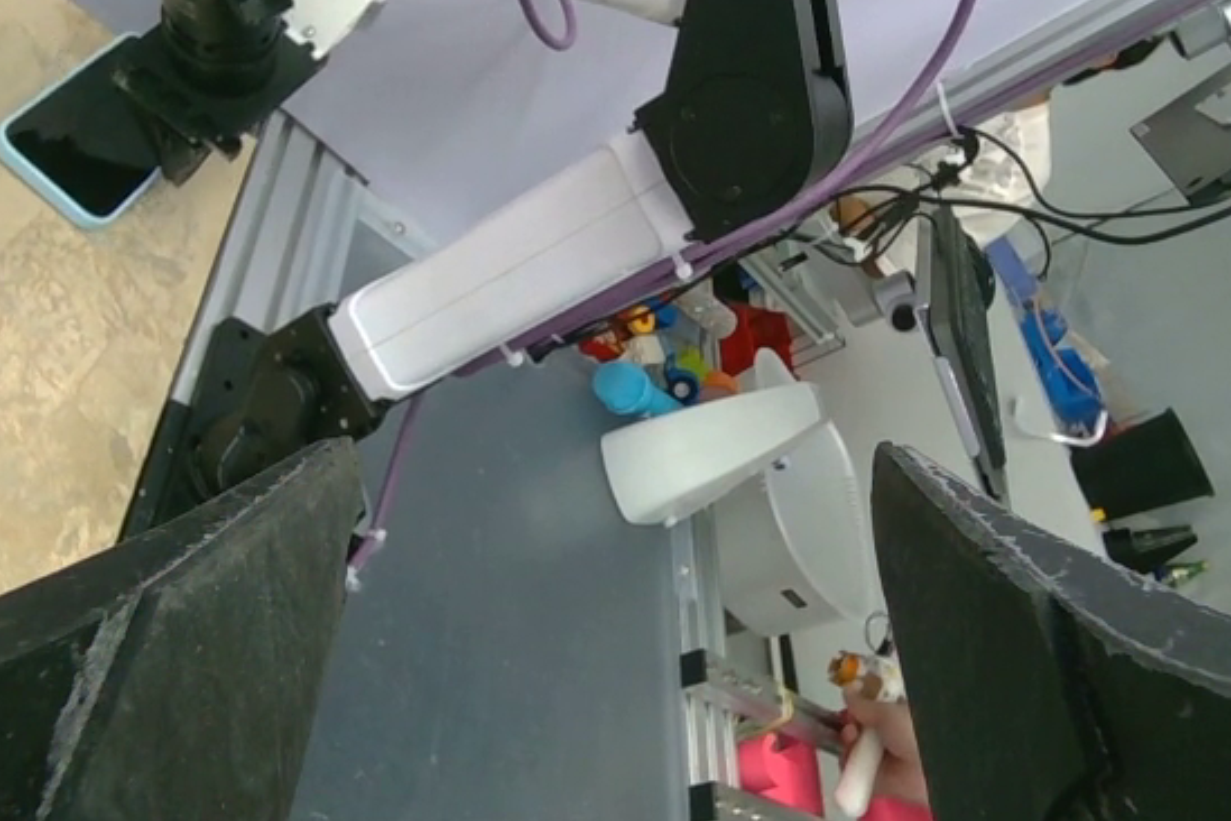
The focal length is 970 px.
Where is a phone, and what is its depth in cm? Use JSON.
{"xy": [72, 144], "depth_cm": 55.4}
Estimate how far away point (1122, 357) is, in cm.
279.8
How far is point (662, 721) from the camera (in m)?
0.81
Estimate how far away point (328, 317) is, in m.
0.48
